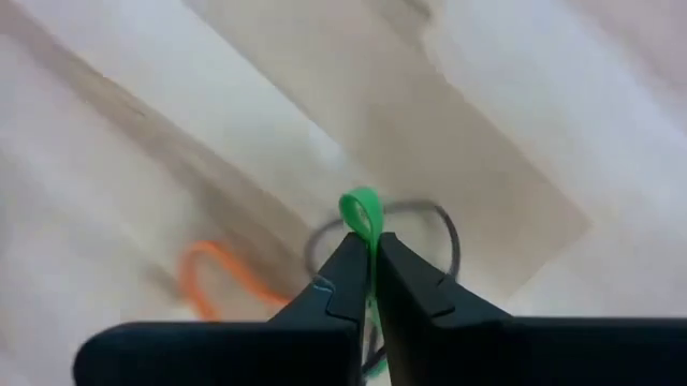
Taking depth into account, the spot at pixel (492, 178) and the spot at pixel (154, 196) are 5.3 in apart.
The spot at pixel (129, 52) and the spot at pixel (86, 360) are 5.4 in apart.
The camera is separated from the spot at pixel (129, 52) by 5.3 in.
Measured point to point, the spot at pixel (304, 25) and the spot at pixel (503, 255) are 4.6 in apart.
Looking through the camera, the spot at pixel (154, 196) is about 5.7 in away.
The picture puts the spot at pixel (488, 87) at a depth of 5.0 in.
